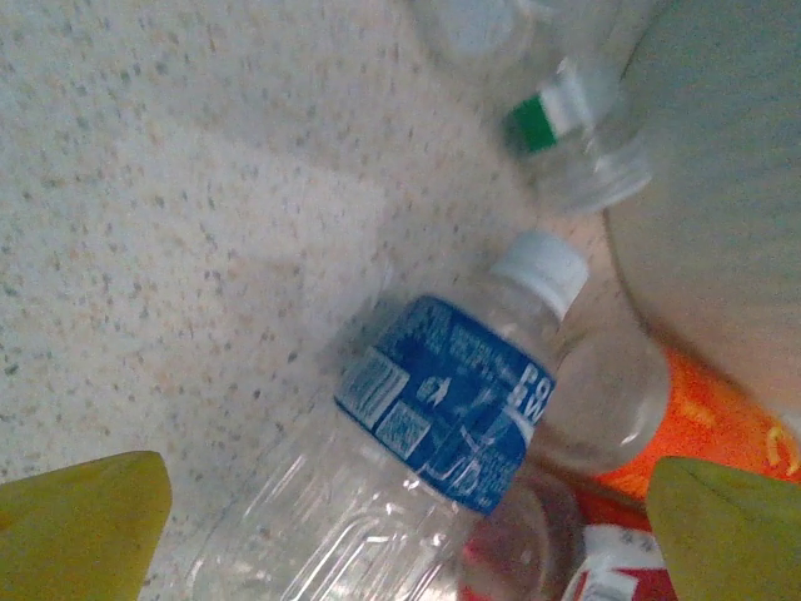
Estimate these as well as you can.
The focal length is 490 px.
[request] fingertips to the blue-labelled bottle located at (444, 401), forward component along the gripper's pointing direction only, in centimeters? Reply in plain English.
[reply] The approach depth from the fingertips to the blue-labelled bottle located at (444, 401) is about 4.3 cm.
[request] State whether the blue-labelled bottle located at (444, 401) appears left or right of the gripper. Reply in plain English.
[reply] Aligning the TCP with the blue-labelled bottle located at (444, 401) requires a shift to the right.
